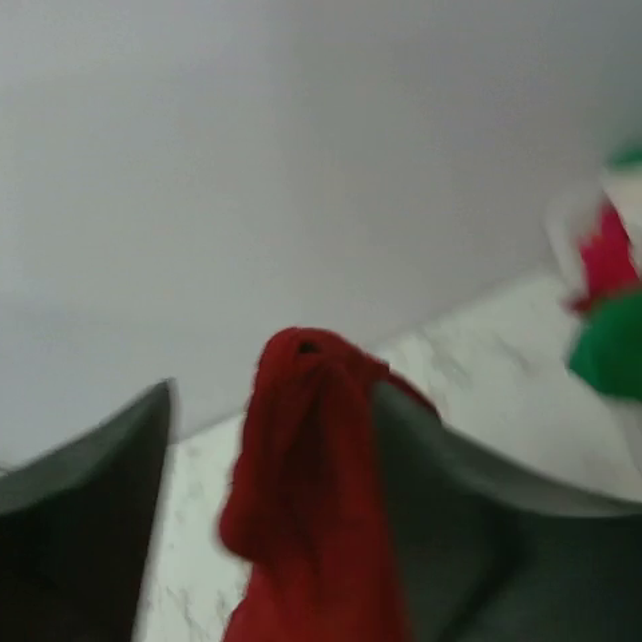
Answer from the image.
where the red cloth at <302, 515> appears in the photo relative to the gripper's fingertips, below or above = below
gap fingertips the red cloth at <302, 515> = 4.3 cm
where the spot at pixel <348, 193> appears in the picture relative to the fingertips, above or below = above
